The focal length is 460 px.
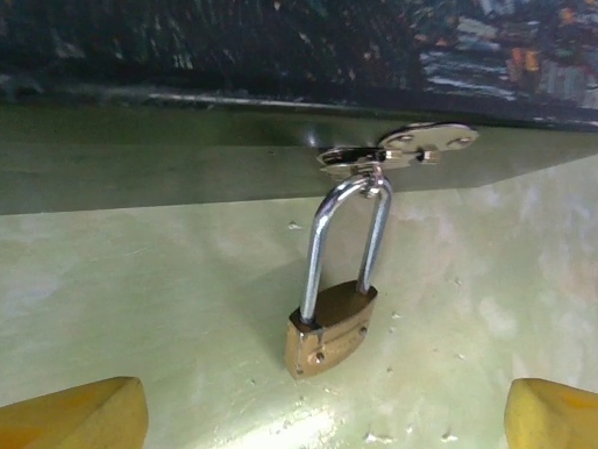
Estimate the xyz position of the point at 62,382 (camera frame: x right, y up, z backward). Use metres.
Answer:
(-0.061, -0.041, -0.120)

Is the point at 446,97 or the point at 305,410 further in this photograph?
the point at 305,410

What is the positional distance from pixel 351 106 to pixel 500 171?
0.391 ft

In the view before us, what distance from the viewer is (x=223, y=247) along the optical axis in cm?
14.7

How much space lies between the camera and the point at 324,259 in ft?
0.54

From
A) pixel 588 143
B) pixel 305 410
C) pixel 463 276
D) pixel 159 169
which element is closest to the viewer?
pixel 159 169

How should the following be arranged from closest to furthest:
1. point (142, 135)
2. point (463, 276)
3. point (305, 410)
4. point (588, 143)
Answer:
point (142, 135)
point (588, 143)
point (305, 410)
point (463, 276)

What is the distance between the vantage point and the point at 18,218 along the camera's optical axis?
12.1 cm

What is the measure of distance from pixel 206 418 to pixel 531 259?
0.565 feet

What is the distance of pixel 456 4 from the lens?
87mm

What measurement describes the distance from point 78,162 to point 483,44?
0.265 ft

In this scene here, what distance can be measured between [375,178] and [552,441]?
0.203ft

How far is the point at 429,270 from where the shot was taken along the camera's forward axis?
18.8 cm

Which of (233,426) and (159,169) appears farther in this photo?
(233,426)

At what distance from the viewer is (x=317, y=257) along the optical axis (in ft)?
0.38

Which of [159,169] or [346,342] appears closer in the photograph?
[159,169]

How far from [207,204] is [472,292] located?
0.406 feet

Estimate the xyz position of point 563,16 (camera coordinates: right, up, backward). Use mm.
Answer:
(63, 50, -106)

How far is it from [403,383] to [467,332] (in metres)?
0.04

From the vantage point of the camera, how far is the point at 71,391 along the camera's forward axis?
0.08 meters

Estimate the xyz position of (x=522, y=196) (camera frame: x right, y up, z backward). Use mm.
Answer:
(114, 14, -226)

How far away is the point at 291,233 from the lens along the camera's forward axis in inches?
6.27

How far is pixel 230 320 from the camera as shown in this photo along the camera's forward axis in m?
0.14
